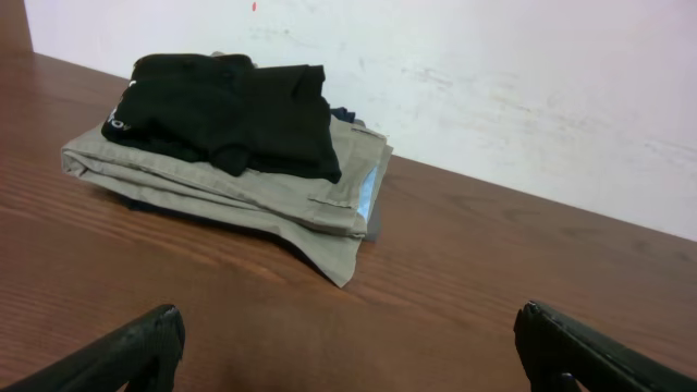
- From the fingertips, how far forward (along the gripper axis) is the black garment at x=211, y=109?
A: 26.1 centimetres
B: 17.9 centimetres
C: 12.2 centimetres
D: 8.4 centimetres
- A: 26.1 centimetres
- what sideways move puts the gripper in line with the black garment at x=211, y=109?
A: right by 13.1 centimetres
B: left by 13.1 centimetres
- B: left by 13.1 centimetres
